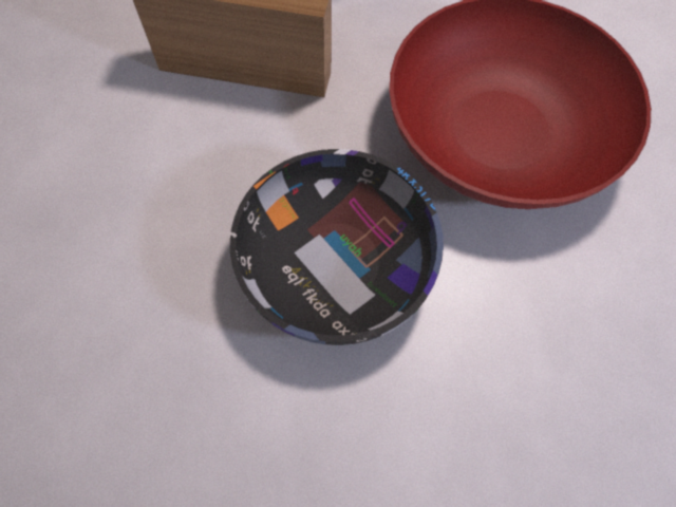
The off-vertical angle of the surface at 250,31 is 0°.
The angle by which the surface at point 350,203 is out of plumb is 61°.
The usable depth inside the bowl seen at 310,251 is 4 centimetres.
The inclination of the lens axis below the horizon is 66°.
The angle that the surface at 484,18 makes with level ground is 63°.
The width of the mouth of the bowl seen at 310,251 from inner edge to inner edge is 13 centimetres.
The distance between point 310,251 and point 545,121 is 21 centimetres.
